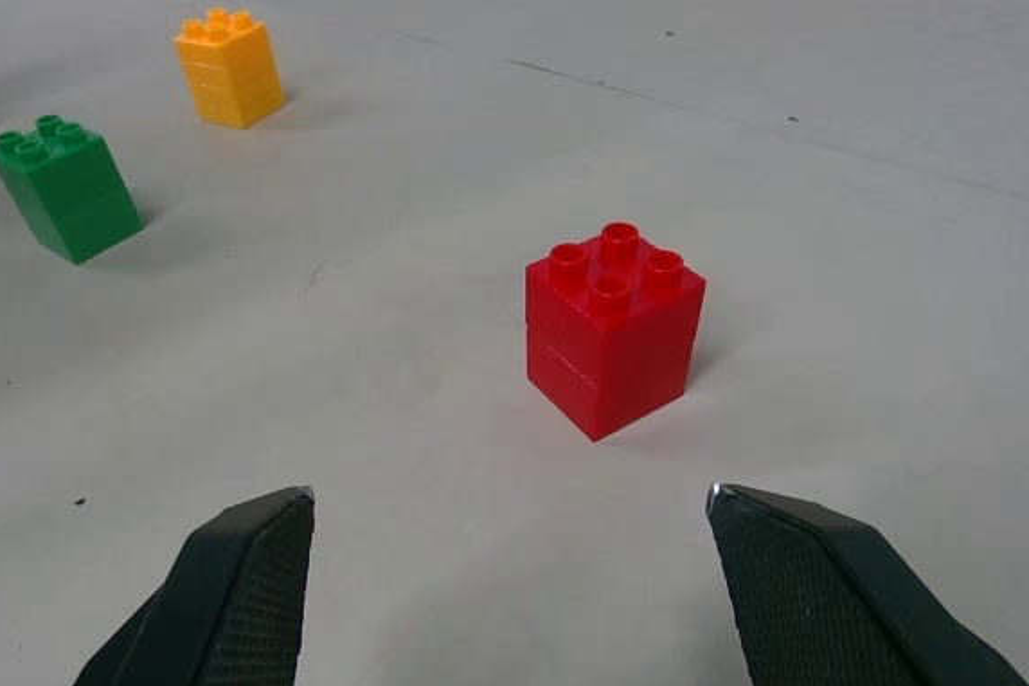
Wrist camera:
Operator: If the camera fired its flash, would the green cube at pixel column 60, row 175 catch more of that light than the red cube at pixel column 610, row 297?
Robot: no
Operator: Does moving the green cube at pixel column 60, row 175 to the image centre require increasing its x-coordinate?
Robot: yes
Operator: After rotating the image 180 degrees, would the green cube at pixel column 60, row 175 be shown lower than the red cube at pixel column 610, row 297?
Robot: yes
